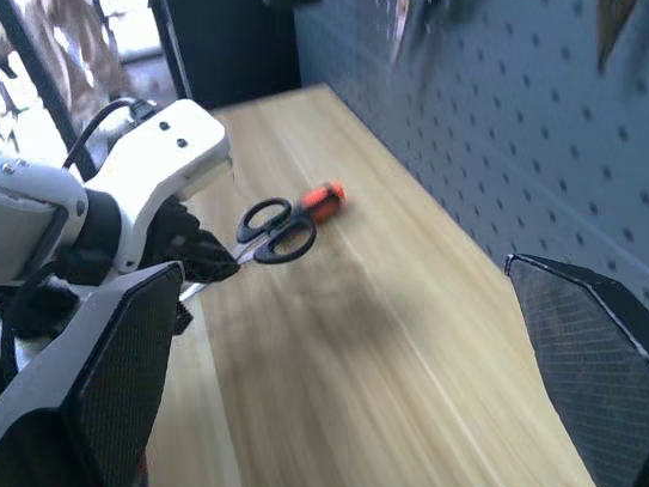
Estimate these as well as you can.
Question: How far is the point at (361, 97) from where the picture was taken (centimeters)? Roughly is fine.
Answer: 53 centimetres

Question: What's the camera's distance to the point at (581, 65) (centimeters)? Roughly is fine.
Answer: 24 centimetres

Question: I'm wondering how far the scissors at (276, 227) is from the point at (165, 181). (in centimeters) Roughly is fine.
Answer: 18 centimetres

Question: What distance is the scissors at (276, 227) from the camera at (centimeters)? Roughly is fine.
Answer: 41 centimetres

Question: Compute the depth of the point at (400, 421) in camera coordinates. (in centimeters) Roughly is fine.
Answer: 30 centimetres

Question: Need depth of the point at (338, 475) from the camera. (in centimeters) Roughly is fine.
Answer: 28 centimetres

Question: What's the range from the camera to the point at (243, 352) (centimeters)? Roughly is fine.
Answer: 35 centimetres

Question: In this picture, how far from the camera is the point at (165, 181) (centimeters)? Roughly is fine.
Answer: 24 centimetres

